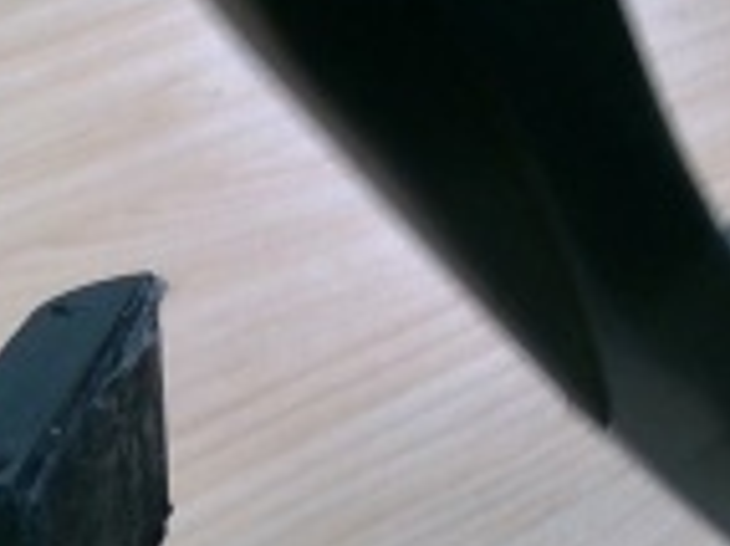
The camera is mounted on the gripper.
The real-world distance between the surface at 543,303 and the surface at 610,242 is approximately 0.9 centimeters.
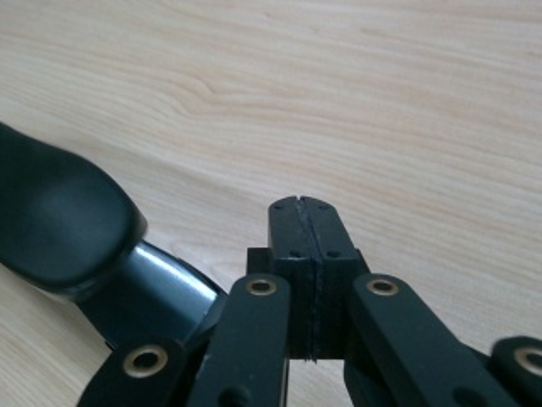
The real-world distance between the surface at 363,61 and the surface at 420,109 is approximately 6.3 centimeters.
